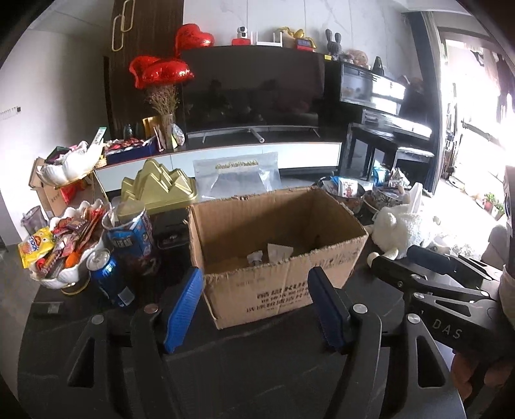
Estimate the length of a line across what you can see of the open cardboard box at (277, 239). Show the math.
True span ≈ 20.1 cm
Endpoints: (267, 192), (294, 309)
Span in the image = √((294 − 267)² + (309 − 192)²) = 120 px
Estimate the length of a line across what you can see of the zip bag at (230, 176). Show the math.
True span ≈ 20.1 cm
Endpoints: (196, 180), (278, 172)
Span in the image = √((278 − 196)² + (180 − 172)²) = 82 px
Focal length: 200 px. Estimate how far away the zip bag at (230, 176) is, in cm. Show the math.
Depth = focal length × true span / span in the image = 200 × 20.1 / 82 = 49.0 cm
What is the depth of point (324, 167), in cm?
150.3
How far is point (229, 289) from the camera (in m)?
0.215
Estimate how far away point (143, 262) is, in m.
0.336
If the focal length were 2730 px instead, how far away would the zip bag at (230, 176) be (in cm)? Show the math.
Depth = focal length × true span / span in the image = 2730 × 20.1 / 82 = 669.2 cm
